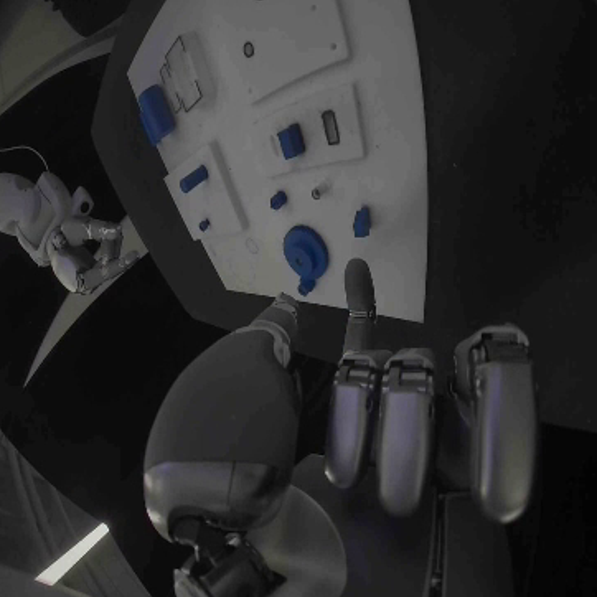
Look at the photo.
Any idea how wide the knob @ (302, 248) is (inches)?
It's about 1.9 in across.
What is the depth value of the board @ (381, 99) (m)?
Approximately 0.134 m.
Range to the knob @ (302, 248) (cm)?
Estimated at 25.5 cm.
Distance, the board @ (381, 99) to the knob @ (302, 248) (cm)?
Around 15.3 cm.
